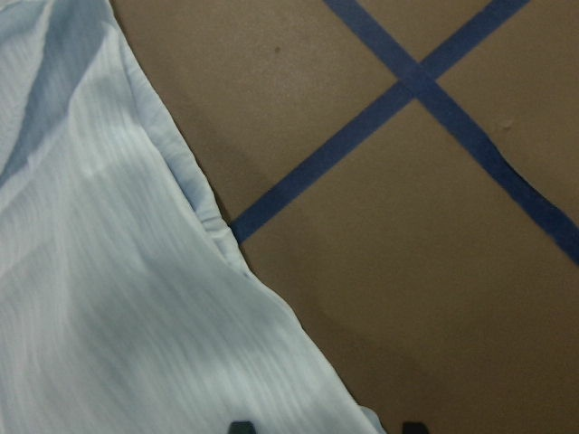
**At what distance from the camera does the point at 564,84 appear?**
0.159 m

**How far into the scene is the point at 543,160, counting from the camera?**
0.157 m

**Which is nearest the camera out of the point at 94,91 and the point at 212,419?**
the point at 212,419

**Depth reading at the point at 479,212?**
0.159 m

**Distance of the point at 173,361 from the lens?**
0.172 m

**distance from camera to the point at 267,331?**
0.166 m

